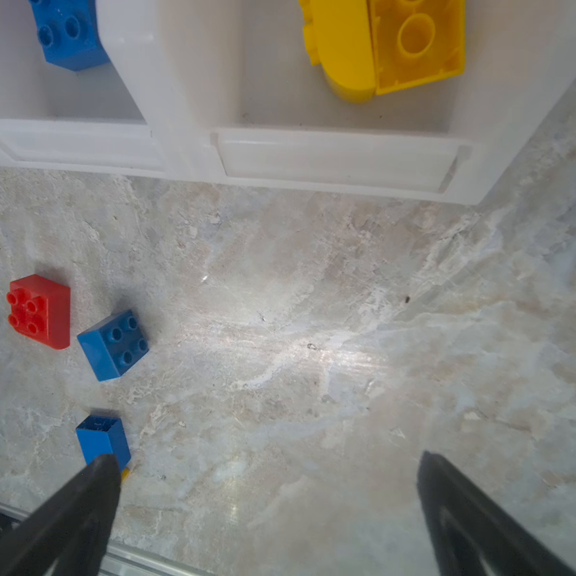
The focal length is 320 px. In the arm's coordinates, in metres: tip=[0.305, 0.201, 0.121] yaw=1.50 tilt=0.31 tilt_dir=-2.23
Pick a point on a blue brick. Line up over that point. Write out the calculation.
Blue brick: pixel (112, 342)
Going straight down, the gripper lands at: (315, 323)
Offset right in the picture ≈ -0.124 m
Offset up in the picture ≈ -0.014 m
Picture right, in the arm's axes = (cos(yaw), sin(yaw)) = (cos(1.50), sin(1.50)) = (0.071, 0.997)
Picture up, in the arm's axes = (-sin(yaw), cos(yaw)) = (-0.997, 0.071)
Move = offset right × picture right + offset up × picture up = -0.124 × (0.071, 0.997) + (-0.014) × (-0.997, 0.071) = (0.005, -0.125) m
Target = tip + move = (0.305, 0.201) + (0.005, -0.125) = (0.310, 0.076) m
Length of the move = √(0.005² + (-0.125)²) = 0.125 m
Lined up to begin with (within 0.02 m)? 0.125 ≥ 0.02, so no
